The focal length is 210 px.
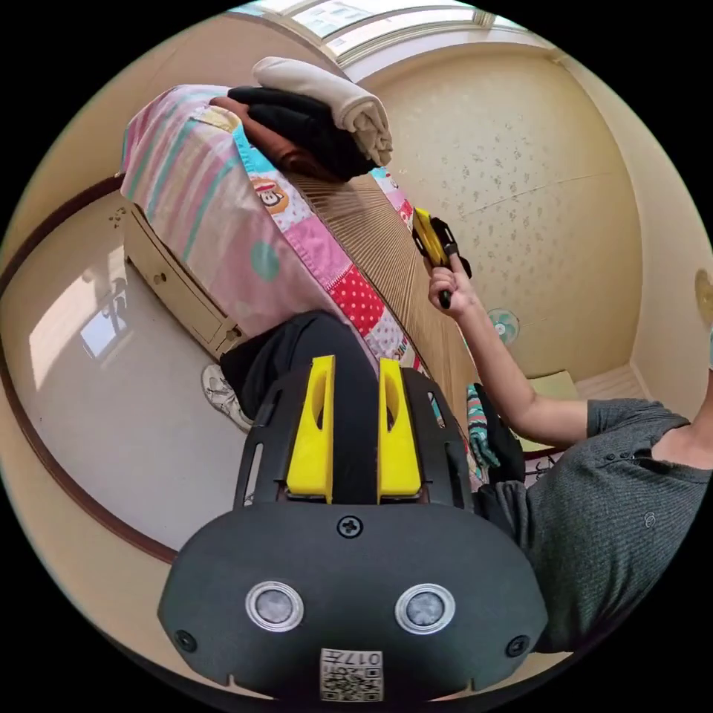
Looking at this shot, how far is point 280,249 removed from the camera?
338 mm

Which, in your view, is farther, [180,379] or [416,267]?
[416,267]

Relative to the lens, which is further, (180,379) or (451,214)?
(451,214)

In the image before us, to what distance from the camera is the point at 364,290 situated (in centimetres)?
46.0

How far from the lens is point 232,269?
39.4 centimetres

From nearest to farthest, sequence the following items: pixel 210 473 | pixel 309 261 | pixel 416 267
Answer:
pixel 309 261 → pixel 210 473 → pixel 416 267

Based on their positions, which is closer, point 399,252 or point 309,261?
point 309,261

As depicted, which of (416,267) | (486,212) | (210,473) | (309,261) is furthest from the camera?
(486,212)

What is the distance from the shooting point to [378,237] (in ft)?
2.125

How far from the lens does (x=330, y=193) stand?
1.530 feet

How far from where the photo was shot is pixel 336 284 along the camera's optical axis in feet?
1.326

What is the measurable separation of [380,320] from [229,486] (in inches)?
34.26

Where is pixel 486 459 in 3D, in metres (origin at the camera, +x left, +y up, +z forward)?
(-0.685, -0.513, 0.942)

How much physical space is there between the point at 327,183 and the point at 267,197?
11.94 inches

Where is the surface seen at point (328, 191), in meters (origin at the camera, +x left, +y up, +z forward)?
(0.089, 0.485, 0.462)

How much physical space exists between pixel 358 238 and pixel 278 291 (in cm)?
28.1

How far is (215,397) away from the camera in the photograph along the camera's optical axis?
0.730 metres

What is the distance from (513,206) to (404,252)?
5.209 ft

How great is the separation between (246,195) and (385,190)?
47.74 inches

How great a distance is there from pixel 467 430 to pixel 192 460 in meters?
1.206

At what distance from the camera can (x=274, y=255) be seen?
35.0cm

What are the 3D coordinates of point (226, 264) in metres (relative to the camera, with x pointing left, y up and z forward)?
(0.308, 0.229, 0.389)

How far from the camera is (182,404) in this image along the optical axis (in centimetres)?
63.6
